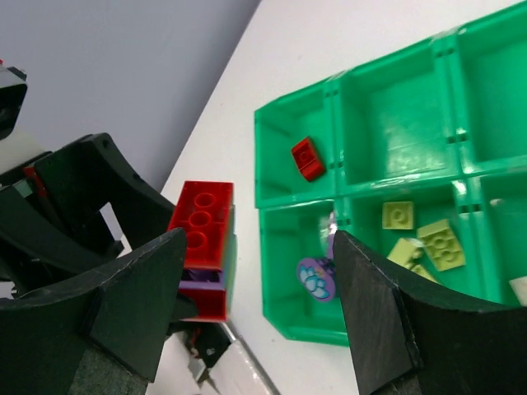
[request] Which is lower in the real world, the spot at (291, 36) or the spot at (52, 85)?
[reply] It's the spot at (291, 36).
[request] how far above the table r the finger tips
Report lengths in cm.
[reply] The drop is 29.2 cm.
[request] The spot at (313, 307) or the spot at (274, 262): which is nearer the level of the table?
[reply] It's the spot at (313, 307).
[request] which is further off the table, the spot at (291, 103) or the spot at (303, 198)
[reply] It's the spot at (303, 198).
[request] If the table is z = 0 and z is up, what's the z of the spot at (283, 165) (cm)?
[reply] It's 3.1 cm up.
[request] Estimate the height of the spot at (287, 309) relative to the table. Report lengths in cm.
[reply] Its height is 4.1 cm.
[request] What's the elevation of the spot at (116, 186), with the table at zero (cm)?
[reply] Its height is 29.5 cm.
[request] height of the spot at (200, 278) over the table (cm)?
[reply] Its height is 28.2 cm.
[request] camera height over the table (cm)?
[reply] It's 40.7 cm up.
